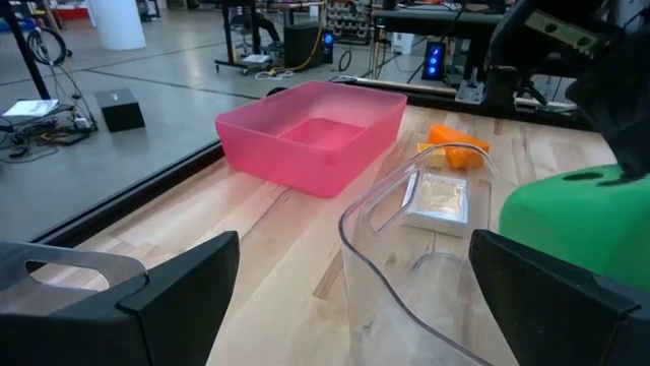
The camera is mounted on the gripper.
- the point at (x=80, y=140) further than 4000 millimeters from cam
Yes or no?
- No
- If I'm looking through this camera, how far away is the point at (x=306, y=307)?
- The camera is separated from the point at (x=306, y=307) by 259 millimeters.
- Does the point at (x=89, y=170) sit beyond the 1000 millimeters mark from the camera? Yes or no?
- Yes
- how far the point at (x=306, y=307) from the point at (x=534, y=21)
- Straight-line distance, the point at (x=306, y=307) to the point at (x=534, y=21): 246 millimeters.
- What's the camera's distance to the point at (x=308, y=222)?
- The range from the camera to the point at (x=308, y=222) is 350 millimeters.
- What is the distance between the camera and the point at (x=534, y=21)?
- Relative to the camera, the point at (x=534, y=21) sits at a depth of 192 millimeters.
- Could you estimate how far the point at (x=282, y=18) is from the camera?
- The scene depth at the point at (x=282, y=18) is 5092 millimeters.
